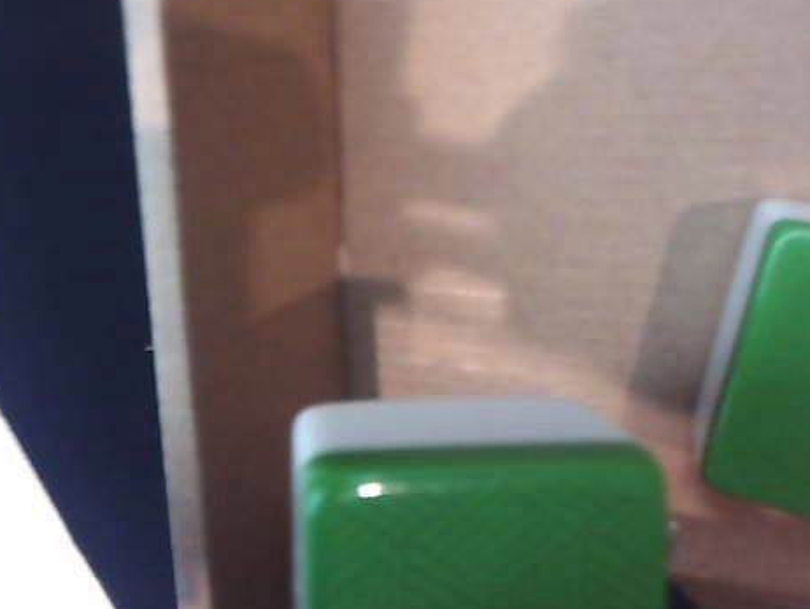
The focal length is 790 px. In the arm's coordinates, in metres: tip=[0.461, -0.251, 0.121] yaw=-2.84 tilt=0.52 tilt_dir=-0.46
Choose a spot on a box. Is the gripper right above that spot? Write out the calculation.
Box: at (484, 48)
Where the gripper would land: (416, 342)
Offset right in the image ≈ 0.011 m
Offset up in the image ≈ 0.057 m
Image right, in the arm's axes = (cos(yaw), sin(yaw)) = (cos(-2.84), sin(-2.84)) = (-0.955, -0.297)
Image up, in the arm's axes = (-sin(yaw), cos(yaw)) = (0.297, -0.955)
Move = offset right × image right + offset up × image up = 0.011 × (-0.955, -0.297) + 0.057 × (0.297, -0.955) = (0.006, -0.058) m
Target = tip + move = (0.461, -0.251) + (0.006, -0.058) = (0.467, -0.309) m
Distance to move = √(0.006² + (-0.058)²) = 0.058 m
Lined up (within 0.02 m)? 0.058 ≥ 0.02, so no
